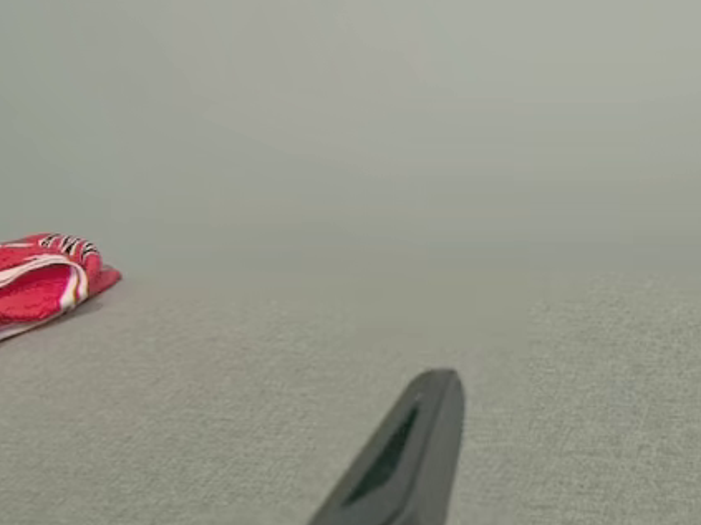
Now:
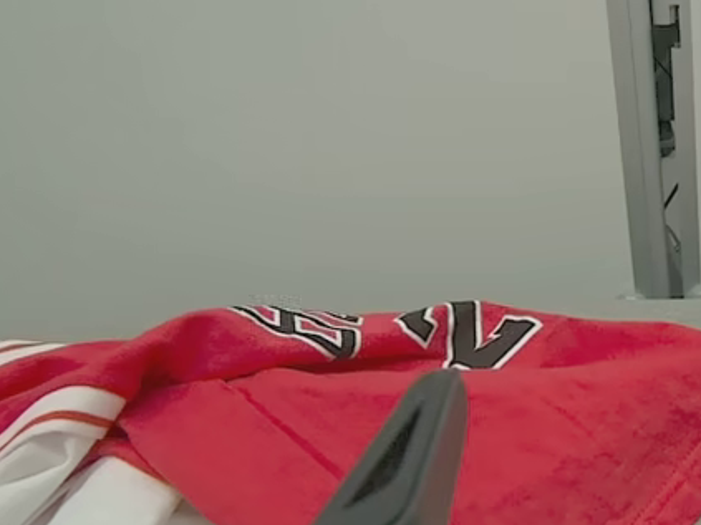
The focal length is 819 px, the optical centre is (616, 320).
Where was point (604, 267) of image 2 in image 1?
out of view
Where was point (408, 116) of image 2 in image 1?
[530, 66]
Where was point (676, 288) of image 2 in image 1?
out of view
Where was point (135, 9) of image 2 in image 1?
out of view
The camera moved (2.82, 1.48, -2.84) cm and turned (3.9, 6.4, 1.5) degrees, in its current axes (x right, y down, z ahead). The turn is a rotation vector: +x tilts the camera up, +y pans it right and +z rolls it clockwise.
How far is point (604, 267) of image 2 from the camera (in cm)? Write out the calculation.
Match in image 1: out of view, so can't triangulate
Estimated depth ≈ 79.6 cm
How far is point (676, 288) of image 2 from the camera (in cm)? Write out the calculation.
Match in image 1: out of view, so can't triangulate
Estimated depth ≈ 81.5 cm
